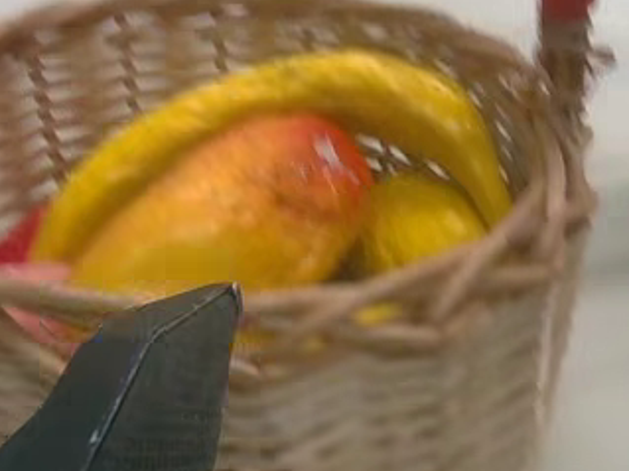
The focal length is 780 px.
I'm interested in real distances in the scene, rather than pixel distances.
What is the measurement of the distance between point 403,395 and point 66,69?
0.622 feet

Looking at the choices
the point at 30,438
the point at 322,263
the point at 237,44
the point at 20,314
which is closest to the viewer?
the point at 30,438

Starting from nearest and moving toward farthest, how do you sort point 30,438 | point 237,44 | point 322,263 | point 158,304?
1. point 30,438
2. point 158,304
3. point 322,263
4. point 237,44

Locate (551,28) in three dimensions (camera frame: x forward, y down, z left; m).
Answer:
(0.187, -0.051, -0.058)

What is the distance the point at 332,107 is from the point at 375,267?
0.054 meters

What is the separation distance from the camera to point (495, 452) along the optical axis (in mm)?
187

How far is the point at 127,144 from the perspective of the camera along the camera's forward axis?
241 millimetres

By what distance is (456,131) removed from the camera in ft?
0.782

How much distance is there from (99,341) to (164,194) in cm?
13.6

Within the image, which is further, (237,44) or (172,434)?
(237,44)

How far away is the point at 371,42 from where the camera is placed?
28.6cm

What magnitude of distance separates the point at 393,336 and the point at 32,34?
7.50 inches

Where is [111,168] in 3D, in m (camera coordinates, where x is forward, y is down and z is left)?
(0.239, -0.020, 0.059)

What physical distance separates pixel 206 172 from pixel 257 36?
0.096 metres

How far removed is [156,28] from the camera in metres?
0.296

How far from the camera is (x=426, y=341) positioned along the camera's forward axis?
0.142m

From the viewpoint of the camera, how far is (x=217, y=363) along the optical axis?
0.313ft

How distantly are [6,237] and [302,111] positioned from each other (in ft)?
0.331

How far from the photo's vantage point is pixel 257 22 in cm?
29.1

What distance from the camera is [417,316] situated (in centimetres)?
14.4

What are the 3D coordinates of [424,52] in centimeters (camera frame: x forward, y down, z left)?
(27.7, -6.6, -4.0)

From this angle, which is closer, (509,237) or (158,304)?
(158,304)

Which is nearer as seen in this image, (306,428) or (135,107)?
(306,428)
